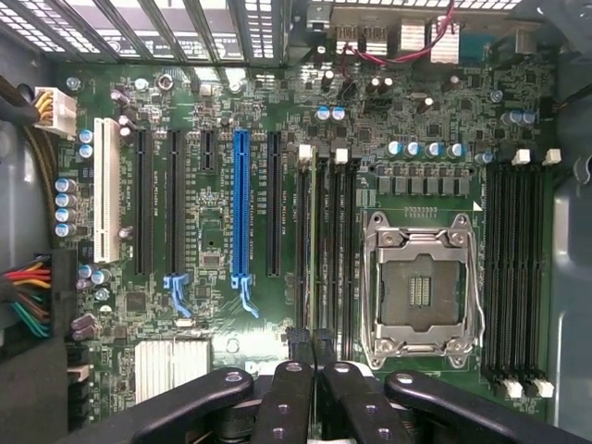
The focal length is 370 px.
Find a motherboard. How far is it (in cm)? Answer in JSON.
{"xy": [250, 208], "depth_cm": 23.3}
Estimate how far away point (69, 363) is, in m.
0.224
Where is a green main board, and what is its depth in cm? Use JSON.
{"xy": [139, 314], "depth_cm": 23.1}
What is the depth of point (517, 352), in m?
0.237
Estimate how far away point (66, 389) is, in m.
0.205
